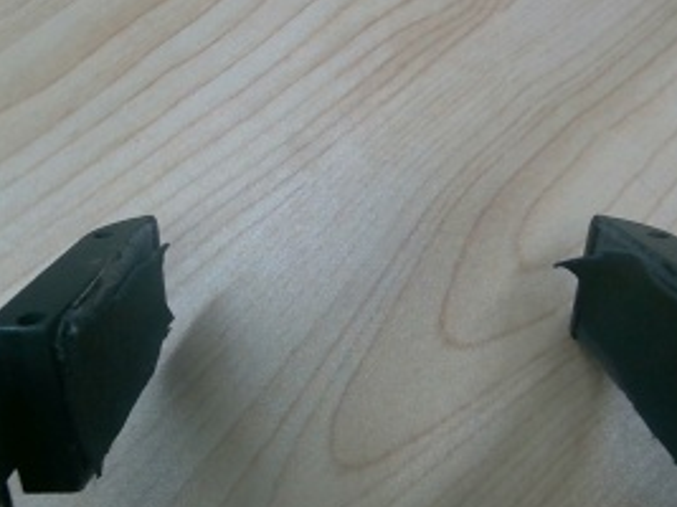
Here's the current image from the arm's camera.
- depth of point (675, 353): 69 mm
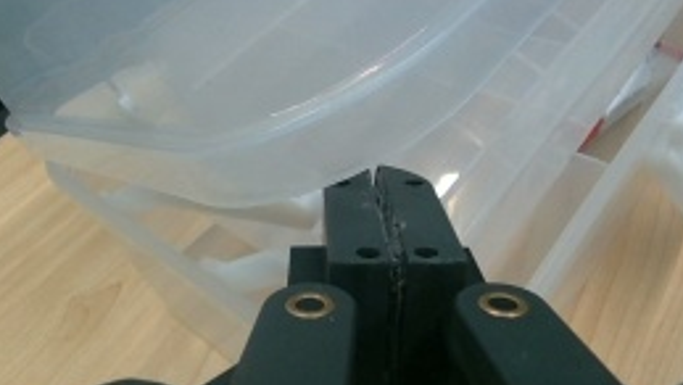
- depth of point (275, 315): 76 mm
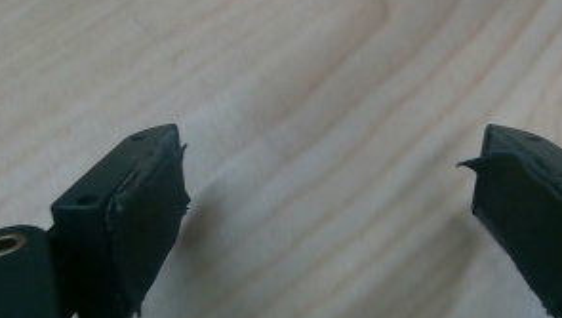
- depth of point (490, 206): 87 mm
